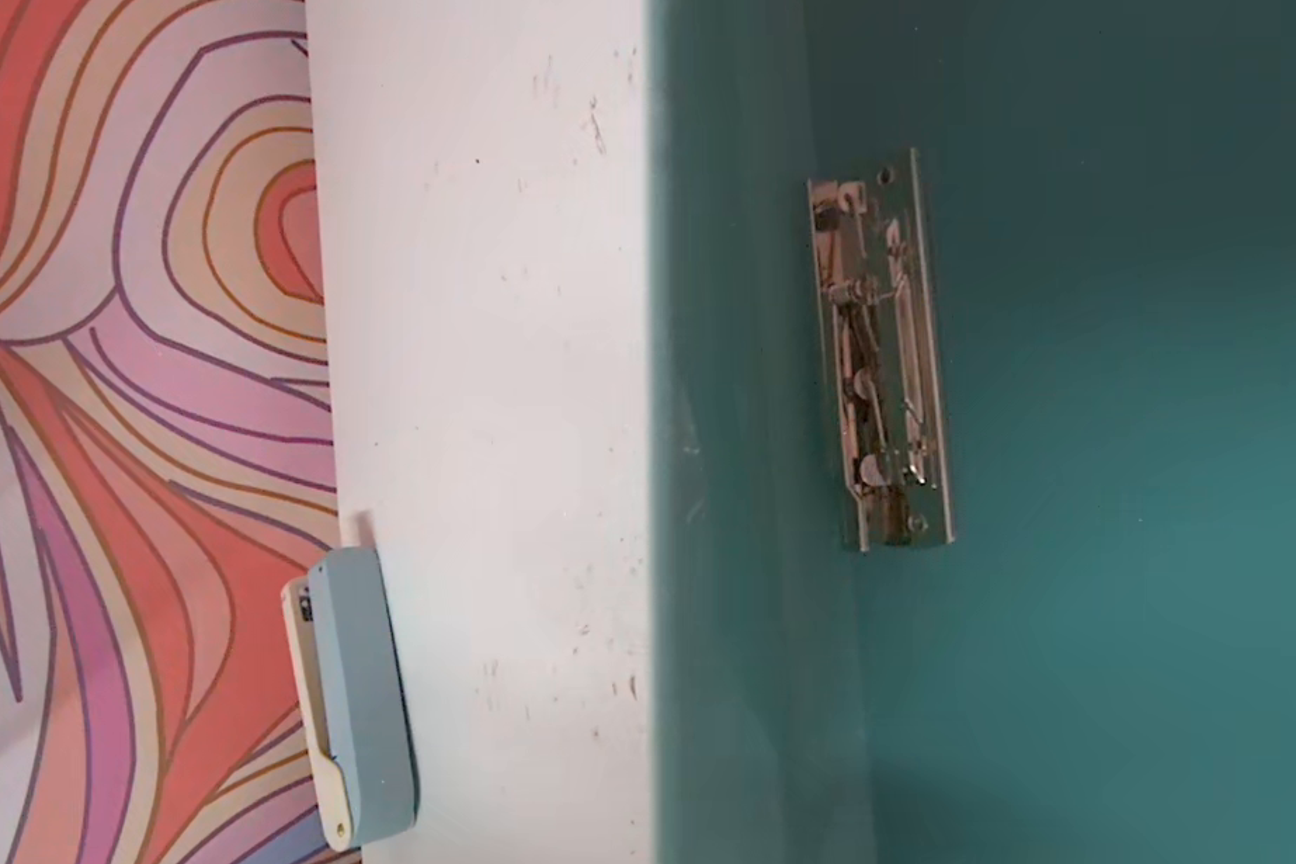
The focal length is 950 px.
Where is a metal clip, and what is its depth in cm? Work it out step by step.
Position in the image: (879, 353)
Edge pixels: (828, 357), (935, 347)
Size in pixels = sqrt((935 - 828)**2 + (357 - 347)**2) = 107 px
Physical size ~ 2.9 cm
Distance from the camera = focal length * physical size / size in pixels = 950 * 2.9 / 107 = 25.7 cm
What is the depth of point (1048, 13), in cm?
21.9
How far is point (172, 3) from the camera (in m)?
0.62
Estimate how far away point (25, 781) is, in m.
0.55
